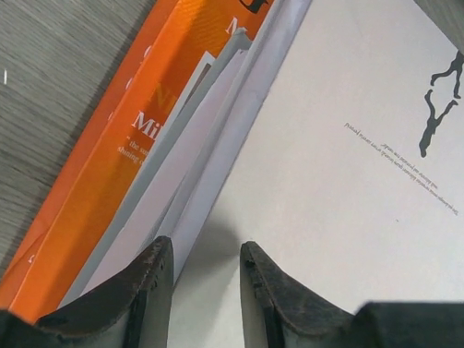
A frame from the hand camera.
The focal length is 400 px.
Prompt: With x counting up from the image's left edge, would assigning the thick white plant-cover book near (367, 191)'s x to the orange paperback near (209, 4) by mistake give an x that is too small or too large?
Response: too large

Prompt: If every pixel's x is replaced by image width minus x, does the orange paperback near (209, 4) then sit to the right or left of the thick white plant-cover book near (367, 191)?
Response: right

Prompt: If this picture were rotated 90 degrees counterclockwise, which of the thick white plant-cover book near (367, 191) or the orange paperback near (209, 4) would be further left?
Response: the orange paperback

